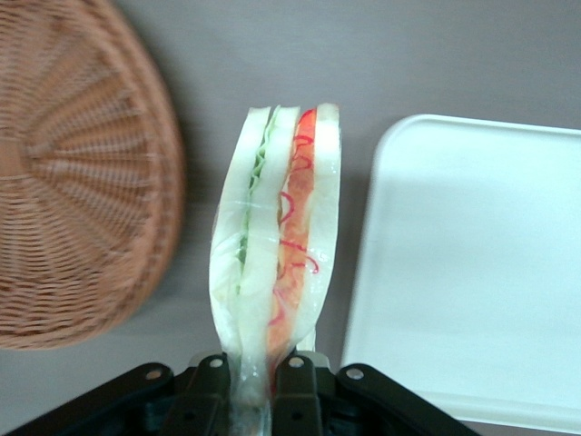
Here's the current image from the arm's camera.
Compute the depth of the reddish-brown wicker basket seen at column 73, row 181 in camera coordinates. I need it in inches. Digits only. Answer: 10.8
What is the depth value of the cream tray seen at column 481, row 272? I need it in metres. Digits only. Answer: 0.295
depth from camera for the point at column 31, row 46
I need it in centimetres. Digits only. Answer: 24.8
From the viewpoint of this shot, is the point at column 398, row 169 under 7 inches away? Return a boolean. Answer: false
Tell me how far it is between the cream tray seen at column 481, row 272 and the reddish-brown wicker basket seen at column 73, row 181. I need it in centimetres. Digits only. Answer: 34.0
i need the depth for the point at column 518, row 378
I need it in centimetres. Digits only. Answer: 32.3
